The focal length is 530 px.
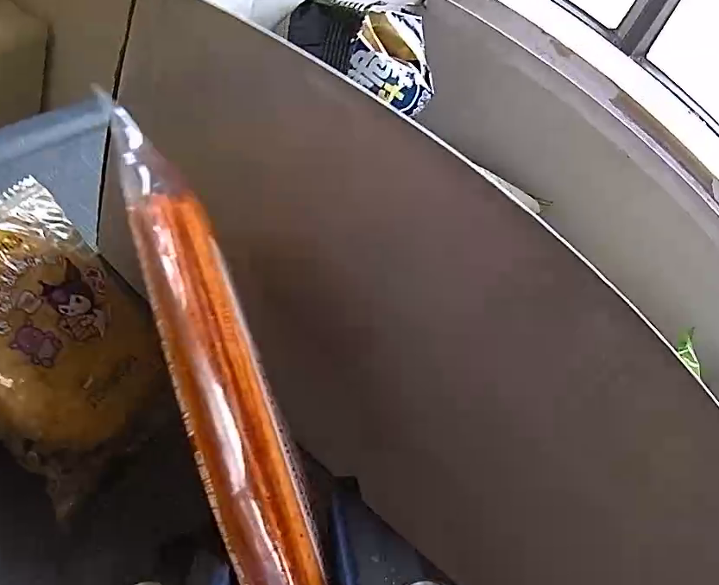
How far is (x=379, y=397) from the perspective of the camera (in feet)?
0.49

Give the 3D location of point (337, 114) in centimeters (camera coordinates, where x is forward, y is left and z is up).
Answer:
(11.8, 0.4, 4.1)

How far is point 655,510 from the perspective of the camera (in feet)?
0.38

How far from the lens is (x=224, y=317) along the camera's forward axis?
0.09 meters

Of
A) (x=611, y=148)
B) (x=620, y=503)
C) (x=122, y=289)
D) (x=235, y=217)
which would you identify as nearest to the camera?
(x=620, y=503)

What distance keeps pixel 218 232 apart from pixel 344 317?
0.05 meters

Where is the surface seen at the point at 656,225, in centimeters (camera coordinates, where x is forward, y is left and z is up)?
(26.6, -16.9, 4.2)

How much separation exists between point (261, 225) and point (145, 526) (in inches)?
3.80

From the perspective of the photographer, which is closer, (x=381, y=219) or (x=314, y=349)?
(x=381, y=219)

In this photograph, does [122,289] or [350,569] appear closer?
[350,569]

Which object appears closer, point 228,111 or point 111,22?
point 228,111

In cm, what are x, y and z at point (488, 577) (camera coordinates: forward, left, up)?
(16.0, -4.7, -9.5)

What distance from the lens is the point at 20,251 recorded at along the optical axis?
5.57 inches

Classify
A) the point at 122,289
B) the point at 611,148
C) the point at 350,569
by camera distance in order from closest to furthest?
the point at 350,569, the point at 122,289, the point at 611,148

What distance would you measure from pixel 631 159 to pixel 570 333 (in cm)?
20.2

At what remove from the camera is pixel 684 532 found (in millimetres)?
111

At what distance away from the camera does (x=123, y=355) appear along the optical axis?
15.2 centimetres

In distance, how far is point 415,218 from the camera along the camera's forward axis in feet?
0.39

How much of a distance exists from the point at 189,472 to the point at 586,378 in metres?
0.12

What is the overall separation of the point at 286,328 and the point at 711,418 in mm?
120

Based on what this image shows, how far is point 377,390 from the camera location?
0.492 ft

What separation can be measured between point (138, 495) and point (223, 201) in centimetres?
9.4

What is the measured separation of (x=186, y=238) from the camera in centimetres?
9.8
